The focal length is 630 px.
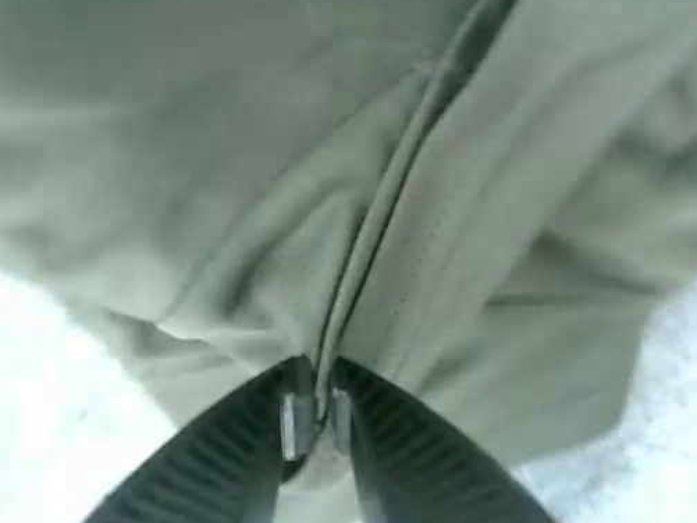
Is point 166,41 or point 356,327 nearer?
point 166,41

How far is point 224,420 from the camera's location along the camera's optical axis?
0.362 ft

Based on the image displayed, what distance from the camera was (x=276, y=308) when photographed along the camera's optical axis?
147 mm

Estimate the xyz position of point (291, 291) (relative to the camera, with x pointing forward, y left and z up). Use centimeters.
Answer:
(14.5, 1.3, -0.7)

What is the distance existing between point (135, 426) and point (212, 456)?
3.57 inches

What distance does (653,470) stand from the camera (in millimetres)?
208

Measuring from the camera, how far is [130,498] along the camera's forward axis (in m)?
0.09

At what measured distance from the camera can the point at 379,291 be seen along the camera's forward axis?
14.7cm

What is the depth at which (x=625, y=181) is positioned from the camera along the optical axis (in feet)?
0.48

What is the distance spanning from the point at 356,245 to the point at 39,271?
72 mm

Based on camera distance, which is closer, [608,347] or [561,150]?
[561,150]

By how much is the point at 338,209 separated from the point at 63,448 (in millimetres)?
112

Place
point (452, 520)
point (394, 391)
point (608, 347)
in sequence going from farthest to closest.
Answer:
point (608, 347) → point (394, 391) → point (452, 520)

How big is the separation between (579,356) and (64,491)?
6.17 inches

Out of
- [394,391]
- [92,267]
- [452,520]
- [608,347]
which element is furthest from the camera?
[608,347]

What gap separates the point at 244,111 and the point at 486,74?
51mm

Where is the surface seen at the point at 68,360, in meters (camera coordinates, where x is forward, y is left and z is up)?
(0.167, 0.074, -0.026)

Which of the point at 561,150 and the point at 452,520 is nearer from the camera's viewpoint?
the point at 452,520

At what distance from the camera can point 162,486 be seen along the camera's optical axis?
0.306 ft

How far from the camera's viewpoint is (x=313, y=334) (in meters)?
0.15

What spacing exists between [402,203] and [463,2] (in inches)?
1.67

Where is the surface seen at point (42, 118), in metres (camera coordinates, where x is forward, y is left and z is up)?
(0.127, 0.061, 0.028)

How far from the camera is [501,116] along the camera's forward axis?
0.434 feet
